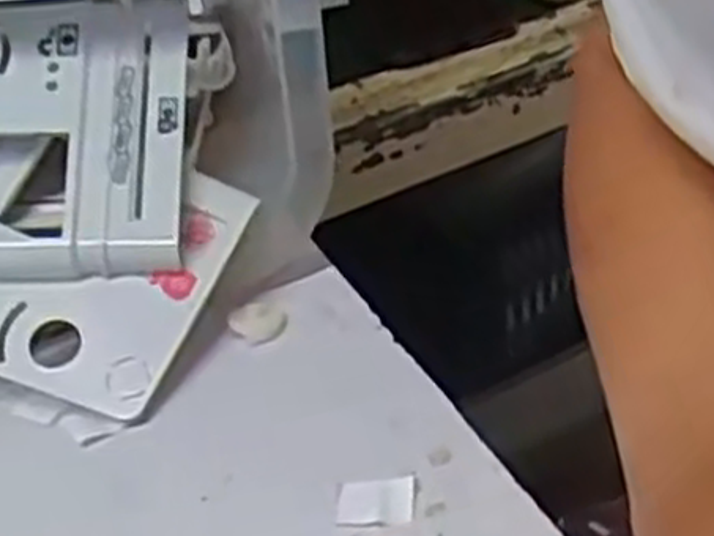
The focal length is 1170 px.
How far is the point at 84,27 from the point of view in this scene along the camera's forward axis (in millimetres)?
514

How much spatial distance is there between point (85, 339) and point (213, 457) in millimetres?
77

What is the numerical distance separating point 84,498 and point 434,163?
0.282m

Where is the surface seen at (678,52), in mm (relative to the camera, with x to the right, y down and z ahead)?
(101, -67, 364)

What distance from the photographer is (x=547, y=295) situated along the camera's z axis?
1132 mm

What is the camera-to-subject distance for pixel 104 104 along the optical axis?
1.665 ft

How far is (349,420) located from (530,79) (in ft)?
0.831

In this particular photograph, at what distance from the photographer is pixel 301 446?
1.517 feet

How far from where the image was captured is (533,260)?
42.79 inches

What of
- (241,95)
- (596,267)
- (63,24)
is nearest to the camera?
(596,267)

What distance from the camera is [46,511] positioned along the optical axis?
0.441 metres

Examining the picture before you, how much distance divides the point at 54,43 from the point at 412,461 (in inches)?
9.25

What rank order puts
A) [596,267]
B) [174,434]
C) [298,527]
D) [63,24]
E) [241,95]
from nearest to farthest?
[596,267] < [298,527] < [174,434] < [63,24] < [241,95]

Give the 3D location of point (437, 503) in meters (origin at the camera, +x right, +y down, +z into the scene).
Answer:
(0.030, 0.087, 0.426)

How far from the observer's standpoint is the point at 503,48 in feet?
2.129

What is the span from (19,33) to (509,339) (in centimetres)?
72.7

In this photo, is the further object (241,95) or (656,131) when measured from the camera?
(241,95)

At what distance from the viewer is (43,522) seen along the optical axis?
17.20 inches

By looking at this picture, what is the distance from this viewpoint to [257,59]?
2.009 feet

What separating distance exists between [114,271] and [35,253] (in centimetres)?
3.2

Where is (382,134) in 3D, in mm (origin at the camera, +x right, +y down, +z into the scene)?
(14, -69, 612)

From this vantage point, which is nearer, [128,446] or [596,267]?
[596,267]

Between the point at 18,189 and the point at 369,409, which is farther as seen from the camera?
the point at 18,189
